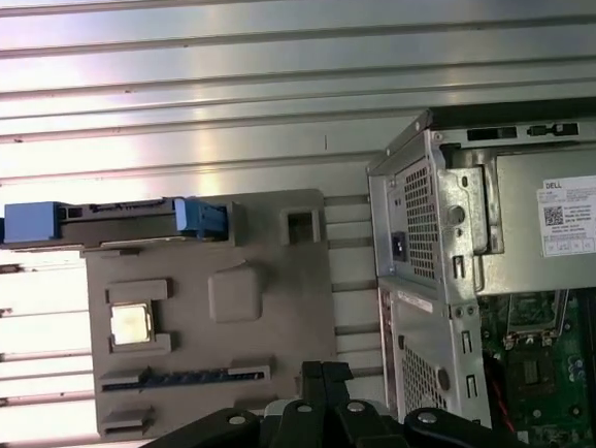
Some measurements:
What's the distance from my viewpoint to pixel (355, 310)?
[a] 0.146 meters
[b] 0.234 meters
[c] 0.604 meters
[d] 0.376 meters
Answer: [d]
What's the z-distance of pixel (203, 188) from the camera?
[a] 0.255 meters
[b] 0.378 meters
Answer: [b]
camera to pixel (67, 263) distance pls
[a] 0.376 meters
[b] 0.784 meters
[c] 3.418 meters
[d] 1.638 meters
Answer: [a]
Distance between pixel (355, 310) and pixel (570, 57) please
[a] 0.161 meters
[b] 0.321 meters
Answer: [b]
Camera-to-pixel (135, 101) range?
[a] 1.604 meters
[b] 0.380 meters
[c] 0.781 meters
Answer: [b]
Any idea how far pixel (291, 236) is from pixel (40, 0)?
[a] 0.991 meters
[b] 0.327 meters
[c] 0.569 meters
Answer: [b]
